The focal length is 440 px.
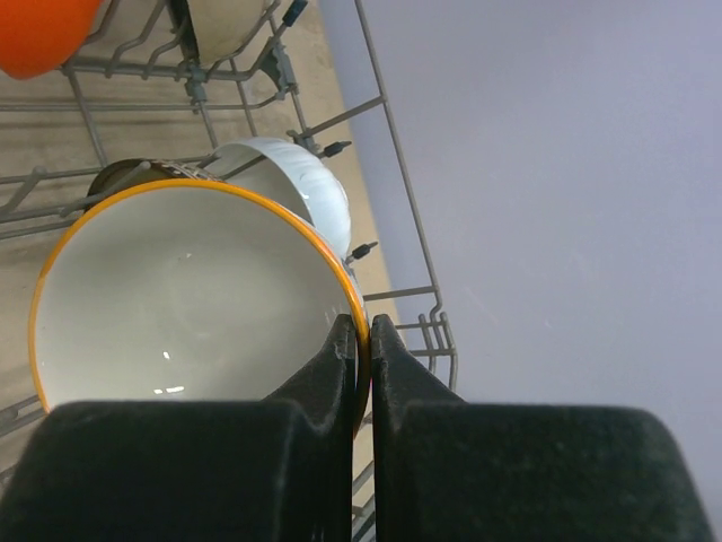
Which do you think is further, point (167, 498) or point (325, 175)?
point (325, 175)

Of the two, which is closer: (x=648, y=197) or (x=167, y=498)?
(x=167, y=498)

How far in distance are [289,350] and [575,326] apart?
0.42 meters

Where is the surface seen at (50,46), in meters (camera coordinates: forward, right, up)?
(0.206, -0.150, 0.108)

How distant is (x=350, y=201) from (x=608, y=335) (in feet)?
1.08

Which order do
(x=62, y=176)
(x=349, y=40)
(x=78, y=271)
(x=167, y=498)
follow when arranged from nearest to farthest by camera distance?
1. (x=167, y=498)
2. (x=78, y=271)
3. (x=62, y=176)
4. (x=349, y=40)

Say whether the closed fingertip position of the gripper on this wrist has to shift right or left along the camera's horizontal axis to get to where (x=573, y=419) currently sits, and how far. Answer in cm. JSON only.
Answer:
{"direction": "right", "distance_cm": 1.7}

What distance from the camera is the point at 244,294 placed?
17.1 cm

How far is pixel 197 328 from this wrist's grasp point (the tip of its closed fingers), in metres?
0.07

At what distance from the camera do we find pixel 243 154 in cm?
27.5

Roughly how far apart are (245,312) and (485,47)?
0.45 metres

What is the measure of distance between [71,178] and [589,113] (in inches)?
18.17

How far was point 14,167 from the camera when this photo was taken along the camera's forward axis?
266 mm

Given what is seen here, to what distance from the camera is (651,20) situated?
0.40 m

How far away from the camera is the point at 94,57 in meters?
0.30

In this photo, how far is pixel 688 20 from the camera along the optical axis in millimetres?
390

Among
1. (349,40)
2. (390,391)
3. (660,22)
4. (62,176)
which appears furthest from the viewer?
(349,40)

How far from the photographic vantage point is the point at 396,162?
0.58 meters

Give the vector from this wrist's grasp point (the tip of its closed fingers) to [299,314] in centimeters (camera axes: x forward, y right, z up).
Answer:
(1.8, -2.5, 0.2)

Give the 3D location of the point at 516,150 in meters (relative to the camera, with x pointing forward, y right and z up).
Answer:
(0.494, 0.165, 0.141)

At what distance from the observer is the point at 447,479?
31mm

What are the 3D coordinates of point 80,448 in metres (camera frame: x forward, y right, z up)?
(0.033, -0.022, -0.013)

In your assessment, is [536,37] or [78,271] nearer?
[78,271]

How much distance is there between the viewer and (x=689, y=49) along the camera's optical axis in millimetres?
393

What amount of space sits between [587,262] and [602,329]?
7.6 cm

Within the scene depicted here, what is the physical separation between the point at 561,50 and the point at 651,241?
215 millimetres

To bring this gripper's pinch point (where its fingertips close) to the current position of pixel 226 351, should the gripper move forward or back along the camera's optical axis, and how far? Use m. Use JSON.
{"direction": "forward", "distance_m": 0.027}
